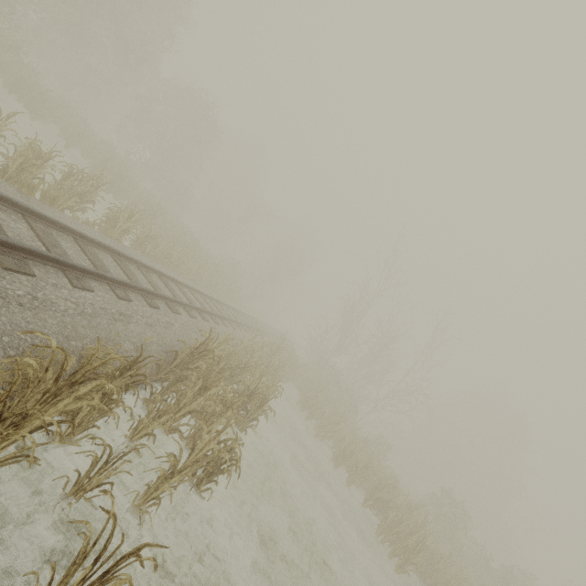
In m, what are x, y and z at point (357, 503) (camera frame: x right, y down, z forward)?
(2.93, 9.55, 13.32)

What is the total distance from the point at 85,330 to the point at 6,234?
1.98 m

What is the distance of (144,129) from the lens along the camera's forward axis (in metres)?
27.7

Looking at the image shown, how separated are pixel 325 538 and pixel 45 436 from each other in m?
8.14

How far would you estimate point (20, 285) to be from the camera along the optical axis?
4.34 meters

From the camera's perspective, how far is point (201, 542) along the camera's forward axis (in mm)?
5016

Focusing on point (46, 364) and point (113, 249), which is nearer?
point (46, 364)

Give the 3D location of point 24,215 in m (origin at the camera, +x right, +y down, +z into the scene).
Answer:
(-5.34, -1.54, 5.82)

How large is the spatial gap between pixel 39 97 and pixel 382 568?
27.4 m

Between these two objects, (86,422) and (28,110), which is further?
(28,110)

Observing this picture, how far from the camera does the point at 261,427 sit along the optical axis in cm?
1099

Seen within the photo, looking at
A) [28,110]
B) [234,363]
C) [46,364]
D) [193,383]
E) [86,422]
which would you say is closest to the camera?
[46,364]

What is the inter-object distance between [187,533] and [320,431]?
11262mm

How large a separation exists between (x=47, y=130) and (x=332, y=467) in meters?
24.7

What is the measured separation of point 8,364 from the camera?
3.59 m

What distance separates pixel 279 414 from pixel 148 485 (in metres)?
10.5

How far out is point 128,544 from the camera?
4008mm

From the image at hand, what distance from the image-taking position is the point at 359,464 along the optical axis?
528 inches

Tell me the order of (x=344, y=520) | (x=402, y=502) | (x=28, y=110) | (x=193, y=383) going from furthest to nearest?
(x=28, y=110) → (x=402, y=502) → (x=344, y=520) → (x=193, y=383)

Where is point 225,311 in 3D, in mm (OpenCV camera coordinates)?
(-3775, 1053, 16438)

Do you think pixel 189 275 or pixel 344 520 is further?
pixel 189 275

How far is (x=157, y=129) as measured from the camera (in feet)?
95.7
